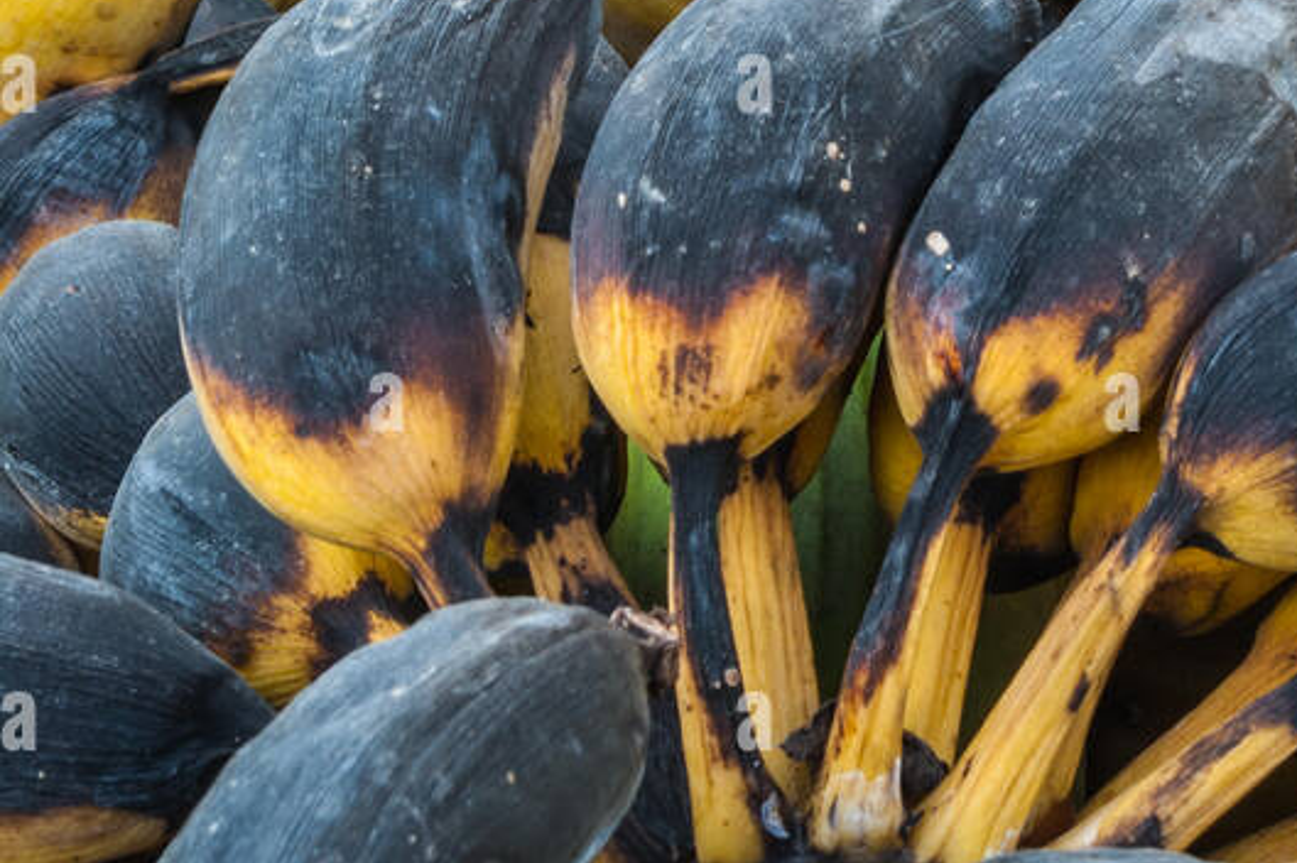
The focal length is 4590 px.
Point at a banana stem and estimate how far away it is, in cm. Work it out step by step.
Position in the image: (896, 643)
Opposite edges: (837, 851), (959, 391)
Apparent size = √((959 - 837)² + (851 - 391)²) = 476 px
True size ≈ 7.0 cm
Distance from the camera = focal length × true size / apparent size = 4590 × 7.0 / 476 = 67.5 cm
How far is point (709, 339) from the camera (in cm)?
67.2
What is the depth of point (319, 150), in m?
0.672
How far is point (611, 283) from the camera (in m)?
0.676
